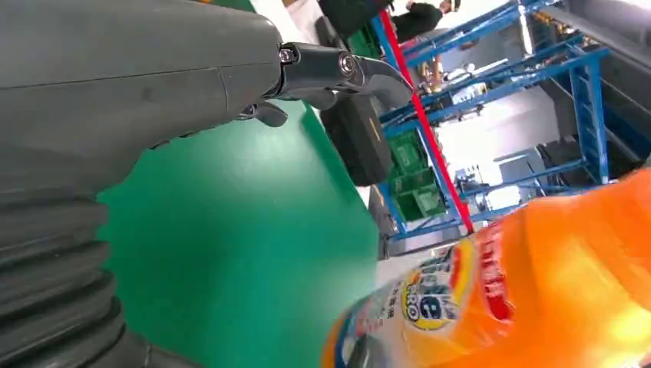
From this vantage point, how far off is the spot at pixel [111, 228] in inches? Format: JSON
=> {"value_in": 12.3}
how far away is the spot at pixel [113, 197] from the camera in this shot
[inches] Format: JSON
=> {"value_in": 12.7}
